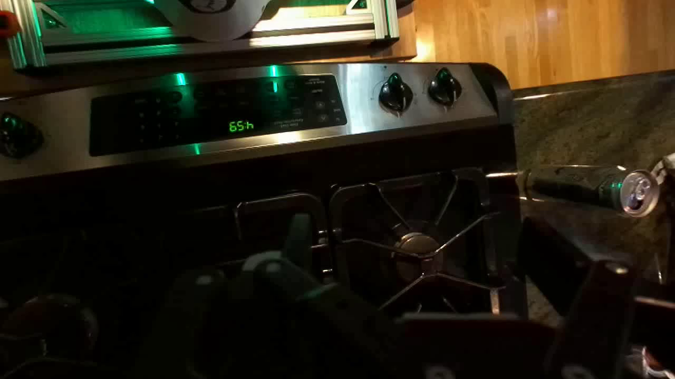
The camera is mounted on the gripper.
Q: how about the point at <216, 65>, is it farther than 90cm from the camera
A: nope
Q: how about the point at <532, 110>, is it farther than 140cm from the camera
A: nope
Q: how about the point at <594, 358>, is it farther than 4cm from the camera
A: yep
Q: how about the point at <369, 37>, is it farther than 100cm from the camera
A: nope
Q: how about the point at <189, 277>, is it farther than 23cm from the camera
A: nope
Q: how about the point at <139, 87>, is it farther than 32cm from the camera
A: yep
